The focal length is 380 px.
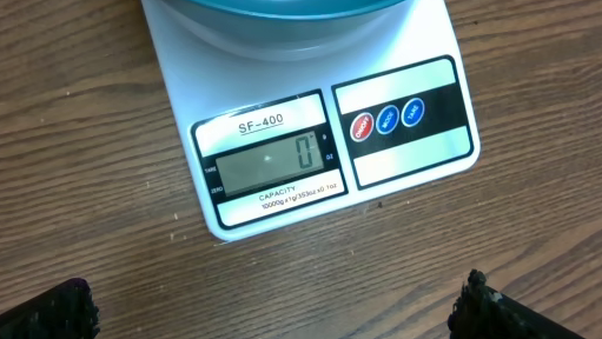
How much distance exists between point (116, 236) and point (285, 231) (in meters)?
0.090

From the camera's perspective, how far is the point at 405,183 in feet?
0.678

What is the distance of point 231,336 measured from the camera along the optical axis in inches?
8.02

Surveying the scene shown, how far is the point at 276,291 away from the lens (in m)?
0.208

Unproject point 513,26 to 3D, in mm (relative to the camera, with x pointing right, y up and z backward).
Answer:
(128, 87, -235)

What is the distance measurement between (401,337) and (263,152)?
12.9 cm

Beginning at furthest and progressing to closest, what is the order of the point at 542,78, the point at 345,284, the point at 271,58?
the point at 542,78
the point at 345,284
the point at 271,58

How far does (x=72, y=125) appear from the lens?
197mm

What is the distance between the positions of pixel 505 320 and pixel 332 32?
0.458 ft

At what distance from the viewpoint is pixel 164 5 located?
0.604 feet

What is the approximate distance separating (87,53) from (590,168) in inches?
11.76

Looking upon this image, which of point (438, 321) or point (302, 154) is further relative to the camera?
point (438, 321)

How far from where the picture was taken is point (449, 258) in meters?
0.223

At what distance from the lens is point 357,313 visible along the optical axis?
0.701 ft

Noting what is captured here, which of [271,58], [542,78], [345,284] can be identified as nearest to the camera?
[271,58]

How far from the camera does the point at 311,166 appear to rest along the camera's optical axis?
7.77 inches

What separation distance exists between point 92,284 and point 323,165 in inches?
5.35

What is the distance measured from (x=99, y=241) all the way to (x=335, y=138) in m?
0.135

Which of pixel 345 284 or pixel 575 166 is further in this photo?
pixel 575 166

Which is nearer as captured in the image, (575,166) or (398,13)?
(398,13)

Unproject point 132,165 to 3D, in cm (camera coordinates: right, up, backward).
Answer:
(-9.0, 0.2, -20.0)

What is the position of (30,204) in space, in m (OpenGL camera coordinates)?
(-0.142, -0.018, -0.192)

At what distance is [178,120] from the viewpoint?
0.185m
